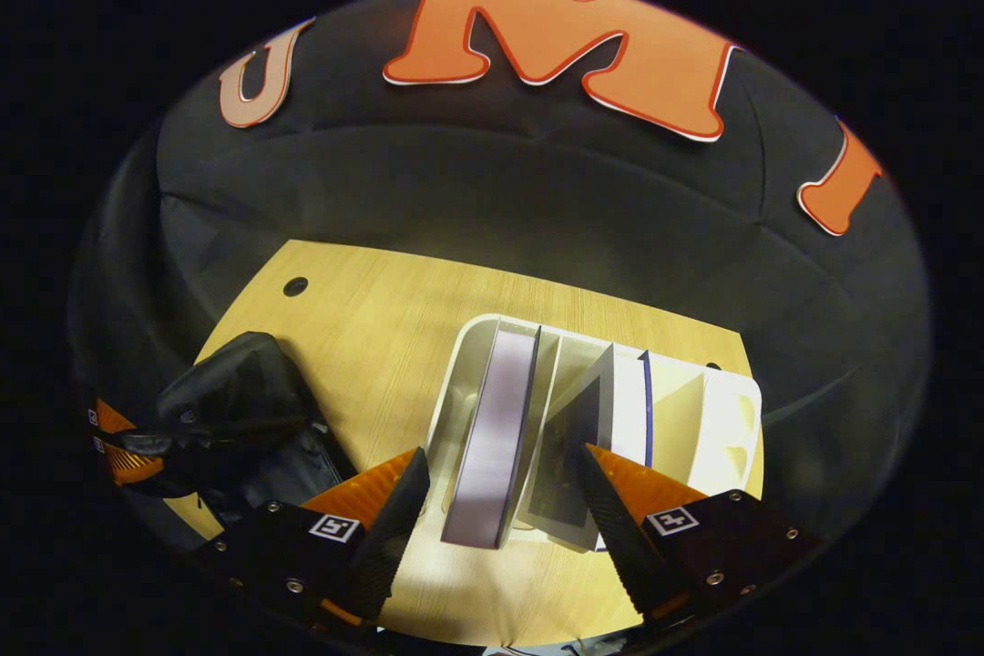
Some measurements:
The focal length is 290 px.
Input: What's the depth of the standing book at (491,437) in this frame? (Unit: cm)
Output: 14.9cm
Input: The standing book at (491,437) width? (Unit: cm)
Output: 2.9cm
